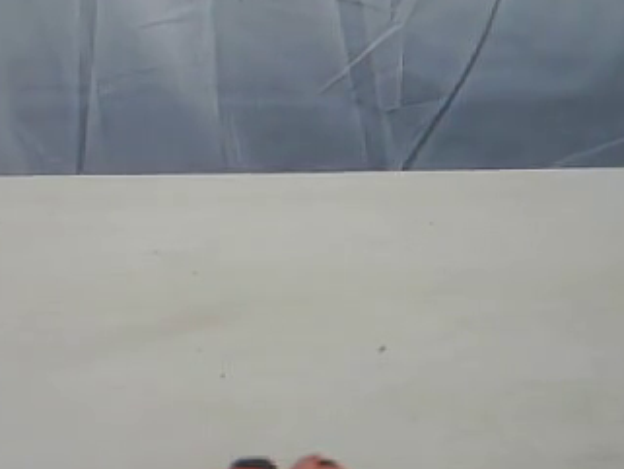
Which of pixel [22, 448] or pixel [434, 8] is the shorter distance from the camera?
=> Pixel [22, 448].
Which of pixel [150, 152] or pixel [591, 397] is the shorter distance from the camera?
=> Pixel [591, 397].
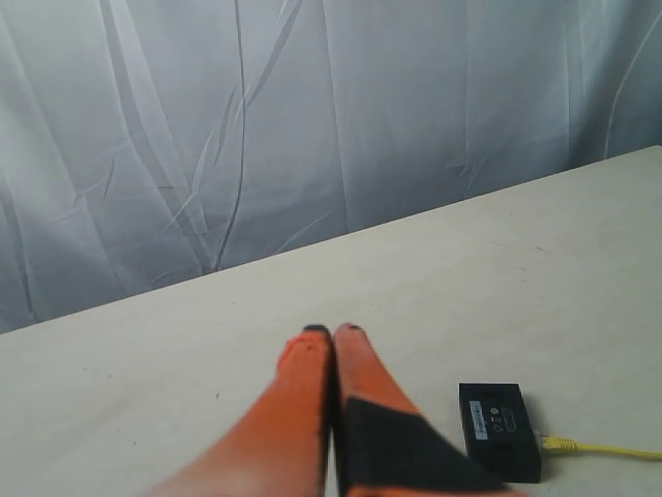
Which of pixel [205, 213] or pixel [500, 136] is the shorter distance from the camera?
=> Pixel [205, 213].
Which of pixel [97, 340] or pixel [309, 477] is the shorter distance from the camera?
=> Pixel [309, 477].
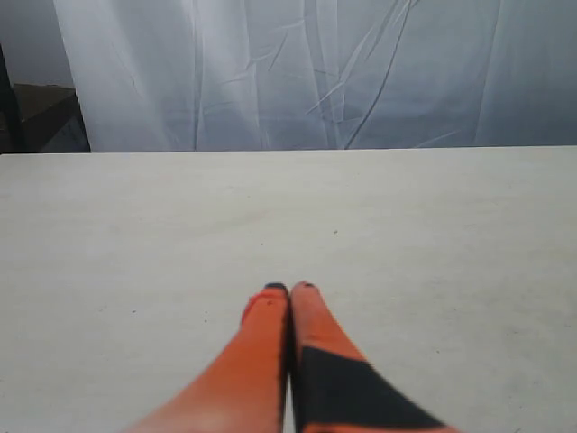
Which of pixel [174, 195] or pixel [498, 399] is the shorter distance from the camera?
=> Pixel [498, 399].
Which of pixel [343, 370] or pixel [59, 350] is the shorter distance from the camera?
=> Pixel [343, 370].
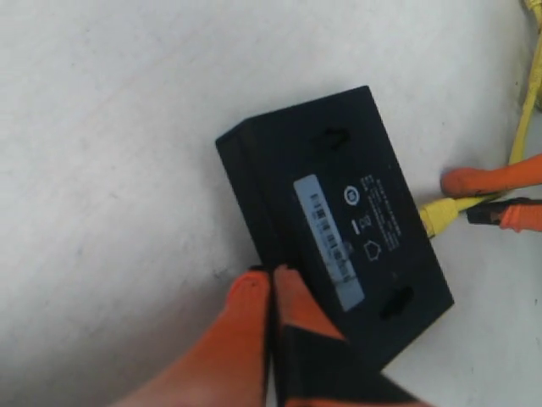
Which of pixel [127, 295] or pixel [209, 149] is the shorter distance from the camera?
=> Pixel [127, 295].
Which of pixel [174, 284] or pixel [501, 82] is the shorter distance from the camera?
=> Pixel [174, 284].
